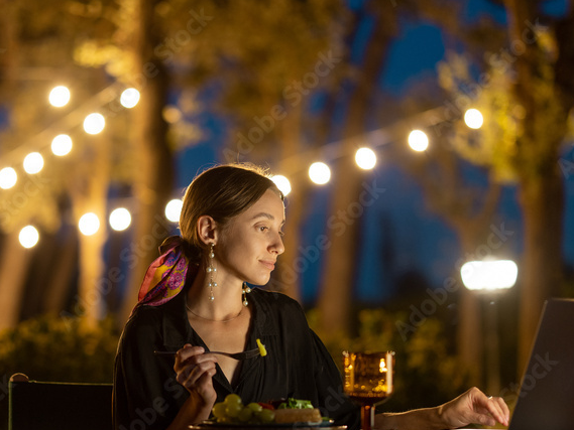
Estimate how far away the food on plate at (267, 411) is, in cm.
258.2
